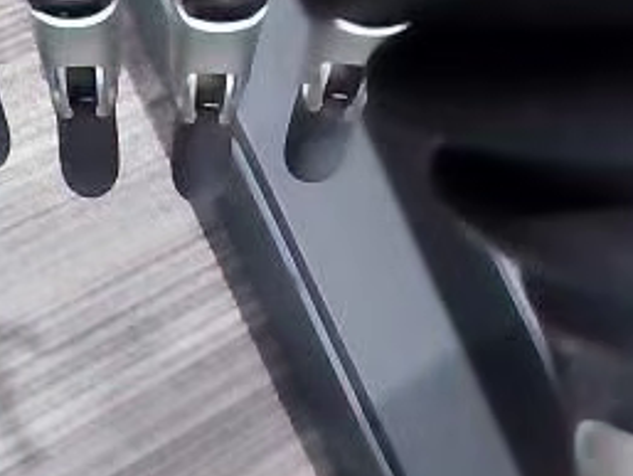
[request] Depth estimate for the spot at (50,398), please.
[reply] 53.7 cm
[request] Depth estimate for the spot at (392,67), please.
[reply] 7.5 cm
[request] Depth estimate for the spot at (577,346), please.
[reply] 7.8 cm
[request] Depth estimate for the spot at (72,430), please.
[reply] 54.0 cm
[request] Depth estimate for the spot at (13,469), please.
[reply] 51.5 cm
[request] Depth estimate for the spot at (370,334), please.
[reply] 51.3 cm
